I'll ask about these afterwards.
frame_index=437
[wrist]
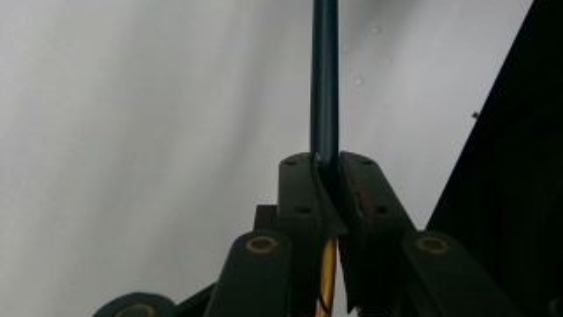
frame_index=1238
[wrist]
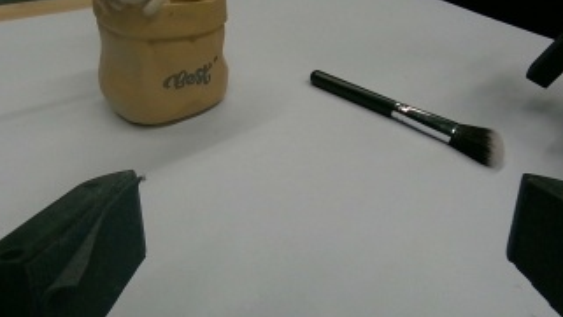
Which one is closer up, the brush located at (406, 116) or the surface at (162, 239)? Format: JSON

{"answer": "surface at (162, 239)"}

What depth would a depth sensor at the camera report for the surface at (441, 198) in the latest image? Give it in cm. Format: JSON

{"answer_cm": 22.6}

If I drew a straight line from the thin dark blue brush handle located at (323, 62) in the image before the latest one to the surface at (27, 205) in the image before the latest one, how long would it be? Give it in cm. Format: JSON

{"answer_cm": 14.3}

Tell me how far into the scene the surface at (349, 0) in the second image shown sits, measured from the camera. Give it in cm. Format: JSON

{"answer_cm": 49.3}

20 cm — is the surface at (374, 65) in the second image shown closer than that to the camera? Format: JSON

{"answer": false}

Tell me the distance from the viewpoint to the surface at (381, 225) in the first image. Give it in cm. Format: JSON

{"answer_cm": 7.5}

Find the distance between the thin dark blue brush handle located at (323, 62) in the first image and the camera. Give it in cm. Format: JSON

{"answer_cm": 9.1}

